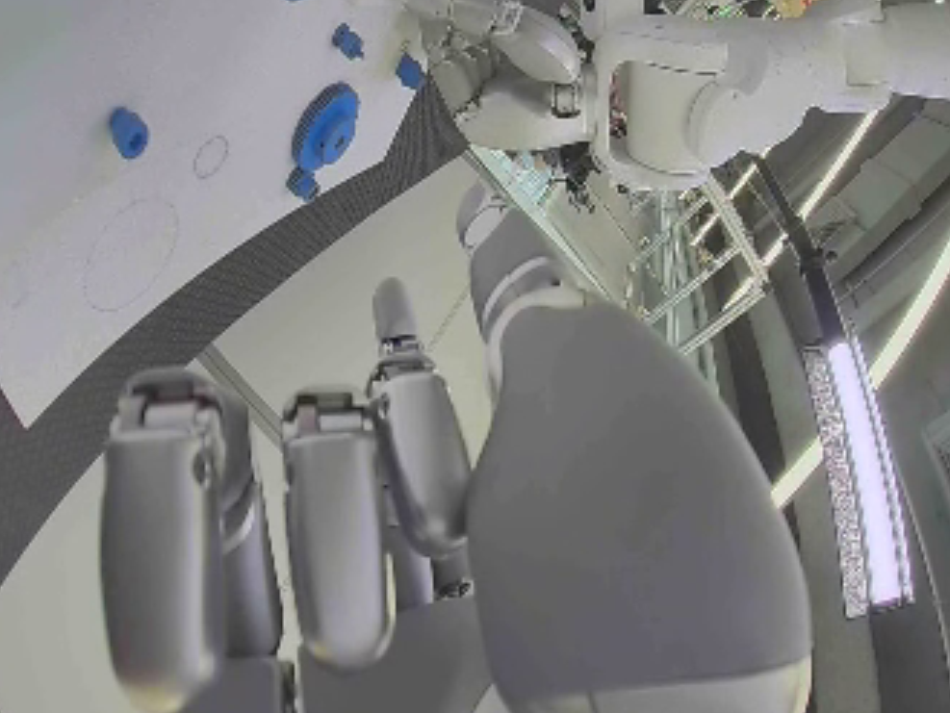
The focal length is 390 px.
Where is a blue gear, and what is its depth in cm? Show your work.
Location: (324, 131)
Endpoints: (300, 168), (352, 91)
Size in the image = √((352 − 300)² + (168 − 91)²) = 93 px
Real size ≈ 6.0 cm
Distance from the camera = focal length × real size / size in the image = 390 × 6.0 / 93 = 25.2 cm
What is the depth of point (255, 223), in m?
0.274
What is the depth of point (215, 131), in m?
0.169
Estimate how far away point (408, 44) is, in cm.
29.4
